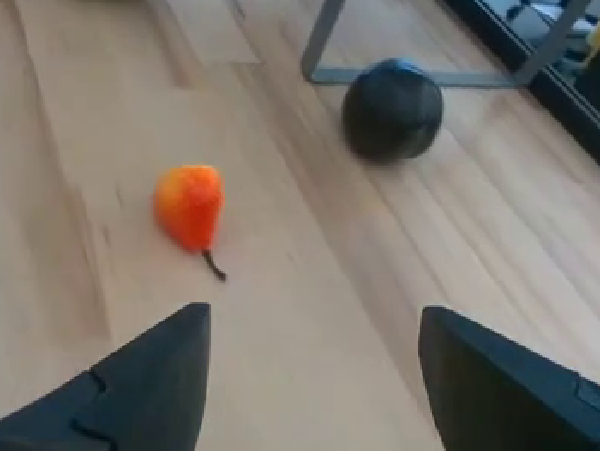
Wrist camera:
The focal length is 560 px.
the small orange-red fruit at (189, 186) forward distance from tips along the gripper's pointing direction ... 5 in
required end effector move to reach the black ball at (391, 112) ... 2 in to the right, 0 in up, 8 in forward
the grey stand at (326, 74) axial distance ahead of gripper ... 11 in
